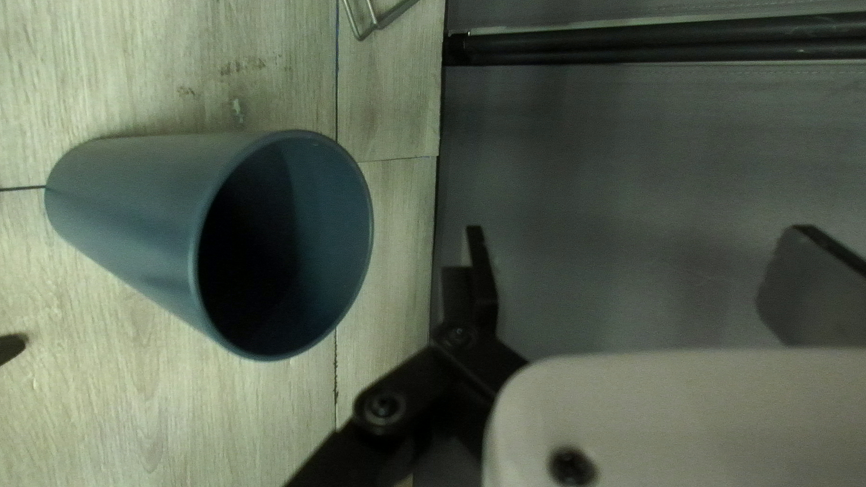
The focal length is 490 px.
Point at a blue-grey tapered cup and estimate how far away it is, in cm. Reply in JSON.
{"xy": [126, 207], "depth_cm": 18.2}
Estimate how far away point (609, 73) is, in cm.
50.0
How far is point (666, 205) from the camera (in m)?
0.478
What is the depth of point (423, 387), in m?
0.101
